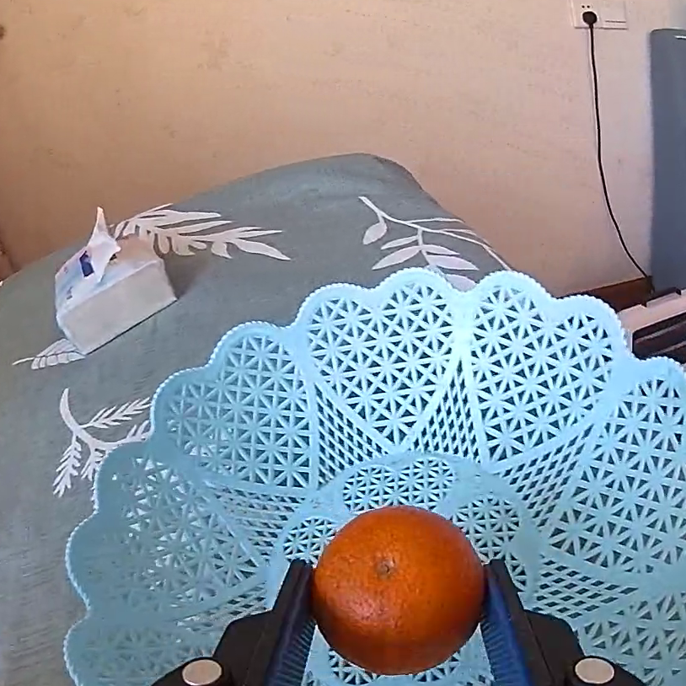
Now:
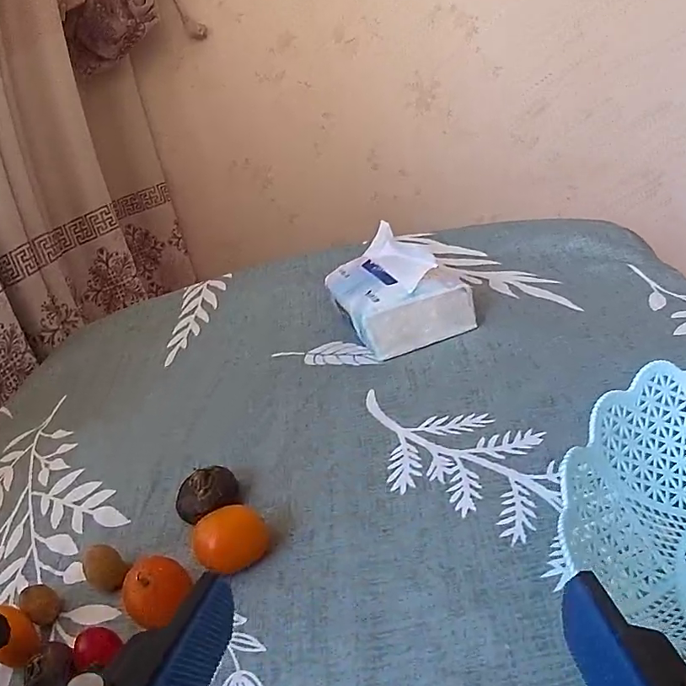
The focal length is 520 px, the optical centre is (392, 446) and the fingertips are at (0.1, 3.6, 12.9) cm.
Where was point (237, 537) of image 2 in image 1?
out of view
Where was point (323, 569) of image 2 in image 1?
[0, 578]
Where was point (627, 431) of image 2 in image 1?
[209, 409]
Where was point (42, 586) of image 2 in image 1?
out of view
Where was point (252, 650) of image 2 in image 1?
out of view
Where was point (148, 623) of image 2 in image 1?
out of view
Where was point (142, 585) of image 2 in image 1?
out of view
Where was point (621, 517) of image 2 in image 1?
[197, 507]
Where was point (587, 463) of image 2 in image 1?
[144, 456]
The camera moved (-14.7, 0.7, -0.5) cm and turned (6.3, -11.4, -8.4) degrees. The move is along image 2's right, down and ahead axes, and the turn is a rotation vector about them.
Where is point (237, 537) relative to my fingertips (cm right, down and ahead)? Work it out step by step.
Match in image 1: out of view, so can't triangulate
Depth by eye ≈ 25.6 cm
Right of the camera ≈ -8.0 cm
Down from the camera ≈ 4.7 cm
Offset = (right, down, depth) − fingertips = (-8.0, 4.7, 25.6) − (0.1, 3.6, 12.9) = (-8.1, 1.1, 12.7) cm
If I closed now, would that point be between the fingertips? no
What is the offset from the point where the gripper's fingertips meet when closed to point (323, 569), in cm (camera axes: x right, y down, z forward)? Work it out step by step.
Match in image 1: (0, 578)
Lens distortion: too large to triangulate
Depth by eye ≈ 25.7 cm
Right of the camera ≈ -3.5 cm
Down from the camera ≈ 6.3 cm
Offset = (right, down, depth) − fingertips = (-3.5, 6.3, 25.7) − (0.1, 3.6, 12.9) = (-3.6, 2.7, 12.8) cm
If I closed now, would that point be between the fingertips? no
